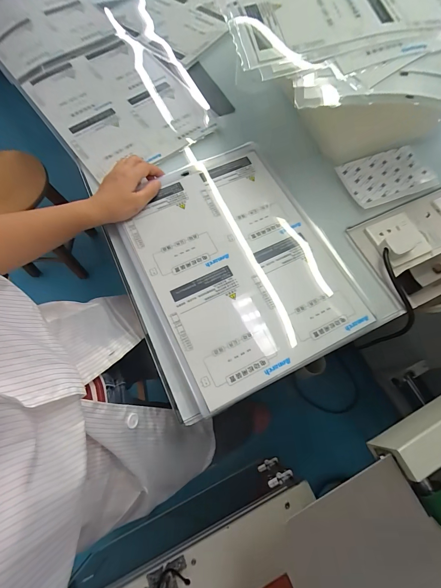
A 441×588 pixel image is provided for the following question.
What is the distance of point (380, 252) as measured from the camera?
1.602ft

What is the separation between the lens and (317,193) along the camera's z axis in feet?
2.28

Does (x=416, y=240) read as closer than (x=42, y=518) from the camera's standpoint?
No

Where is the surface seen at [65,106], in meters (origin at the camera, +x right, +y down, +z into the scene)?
(-0.350, -0.421, 0.644)

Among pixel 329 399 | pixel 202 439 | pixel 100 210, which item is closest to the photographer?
pixel 100 210

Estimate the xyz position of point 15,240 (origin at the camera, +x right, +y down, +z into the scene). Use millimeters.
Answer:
(-320, -84, 447)

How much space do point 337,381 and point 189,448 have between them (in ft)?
2.81

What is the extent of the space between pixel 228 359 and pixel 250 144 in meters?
0.40

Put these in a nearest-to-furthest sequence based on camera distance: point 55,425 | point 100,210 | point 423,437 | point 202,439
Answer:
1. point 55,425
2. point 423,437
3. point 100,210
4. point 202,439

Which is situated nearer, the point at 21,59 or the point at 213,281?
the point at 213,281

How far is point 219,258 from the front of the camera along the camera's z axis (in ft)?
1.48

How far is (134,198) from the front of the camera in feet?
1.54

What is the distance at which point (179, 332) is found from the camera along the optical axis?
409 millimetres

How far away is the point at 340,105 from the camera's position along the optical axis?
395 mm

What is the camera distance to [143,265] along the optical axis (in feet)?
1.48

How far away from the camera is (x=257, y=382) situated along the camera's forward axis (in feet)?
1.26

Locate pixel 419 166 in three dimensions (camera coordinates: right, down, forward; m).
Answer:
(0.387, -0.248, 0.556)

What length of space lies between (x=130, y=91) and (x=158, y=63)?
171 millimetres

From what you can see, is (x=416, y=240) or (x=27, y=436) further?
(x=416, y=240)

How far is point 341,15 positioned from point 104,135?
45.7 cm

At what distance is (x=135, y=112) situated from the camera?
24.11 inches

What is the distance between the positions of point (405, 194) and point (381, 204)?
0.06 metres

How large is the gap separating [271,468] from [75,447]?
75.5 centimetres
